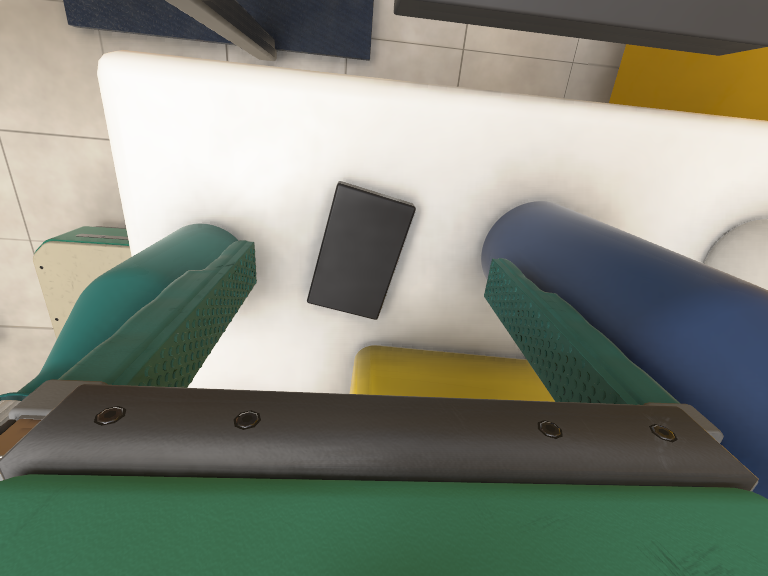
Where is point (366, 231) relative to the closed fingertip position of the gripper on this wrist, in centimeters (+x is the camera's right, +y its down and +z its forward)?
(-0.7, -2.9, 4.6)

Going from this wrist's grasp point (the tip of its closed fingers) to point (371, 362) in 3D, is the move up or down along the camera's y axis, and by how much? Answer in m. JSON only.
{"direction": "down", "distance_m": 0.066}

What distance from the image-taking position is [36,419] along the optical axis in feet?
0.255

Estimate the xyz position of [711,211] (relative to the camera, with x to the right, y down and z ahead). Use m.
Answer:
(0.244, -0.057, 0.278)

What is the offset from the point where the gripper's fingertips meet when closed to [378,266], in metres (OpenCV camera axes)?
(0.001, -0.005, 0.057)

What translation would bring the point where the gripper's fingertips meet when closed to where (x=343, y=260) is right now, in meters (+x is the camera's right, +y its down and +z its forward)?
(-0.023, -0.009, 0.053)

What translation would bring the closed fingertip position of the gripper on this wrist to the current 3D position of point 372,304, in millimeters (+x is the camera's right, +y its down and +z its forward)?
(-3, 22, 69)

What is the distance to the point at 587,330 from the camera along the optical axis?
5.40 inches

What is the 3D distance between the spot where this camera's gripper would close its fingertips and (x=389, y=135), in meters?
0.097

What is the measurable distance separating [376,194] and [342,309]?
0.087 meters

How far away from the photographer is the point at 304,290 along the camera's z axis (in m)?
0.284

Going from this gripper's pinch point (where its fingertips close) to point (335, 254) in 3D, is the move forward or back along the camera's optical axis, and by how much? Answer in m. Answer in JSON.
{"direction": "forward", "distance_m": 0.051}

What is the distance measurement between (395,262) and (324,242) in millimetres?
51

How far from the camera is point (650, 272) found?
0.144 metres

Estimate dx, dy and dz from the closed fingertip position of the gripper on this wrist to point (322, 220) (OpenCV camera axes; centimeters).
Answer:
(-3.8, -3.8, 5.5)

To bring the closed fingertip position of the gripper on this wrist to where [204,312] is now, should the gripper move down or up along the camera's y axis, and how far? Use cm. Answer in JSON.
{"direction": "down", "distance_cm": 1.9}

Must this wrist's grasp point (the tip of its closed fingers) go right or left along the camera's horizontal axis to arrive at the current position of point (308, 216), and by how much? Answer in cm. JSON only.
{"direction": "left", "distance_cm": 4.8}

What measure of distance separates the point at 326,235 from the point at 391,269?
51mm

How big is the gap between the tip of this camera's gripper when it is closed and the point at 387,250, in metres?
0.055

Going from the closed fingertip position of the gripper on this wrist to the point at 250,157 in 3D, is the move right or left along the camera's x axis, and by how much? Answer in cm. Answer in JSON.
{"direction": "left", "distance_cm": 8.2}
